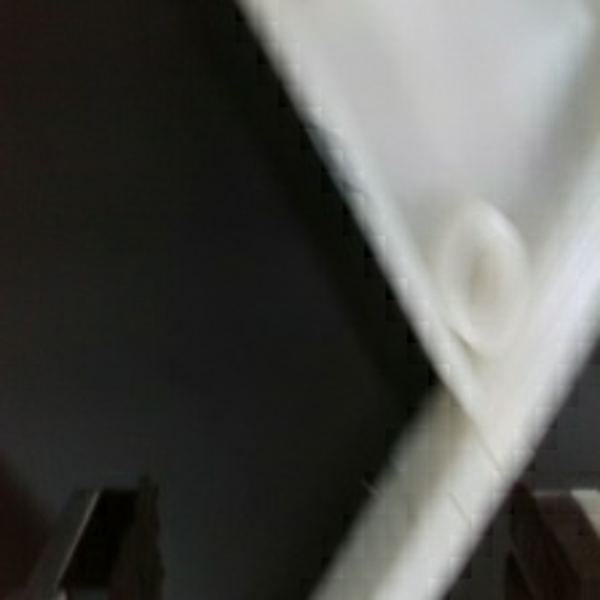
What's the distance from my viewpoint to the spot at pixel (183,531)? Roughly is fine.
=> 20 cm
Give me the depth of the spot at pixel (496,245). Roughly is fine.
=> 19 cm
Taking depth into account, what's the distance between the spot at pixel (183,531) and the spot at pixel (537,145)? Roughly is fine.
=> 20 cm
